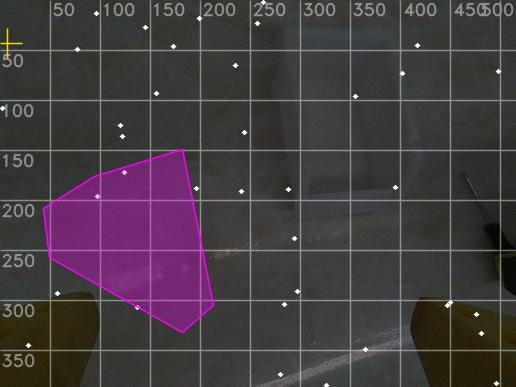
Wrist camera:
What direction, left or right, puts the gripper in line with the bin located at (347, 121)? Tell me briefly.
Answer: Right, judging by the image.
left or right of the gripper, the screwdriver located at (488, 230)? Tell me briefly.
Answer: Right, judging by the image.
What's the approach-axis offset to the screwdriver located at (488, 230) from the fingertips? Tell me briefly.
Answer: 254 mm.
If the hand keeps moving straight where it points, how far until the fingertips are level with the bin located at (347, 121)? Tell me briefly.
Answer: About 313 mm, forward only.
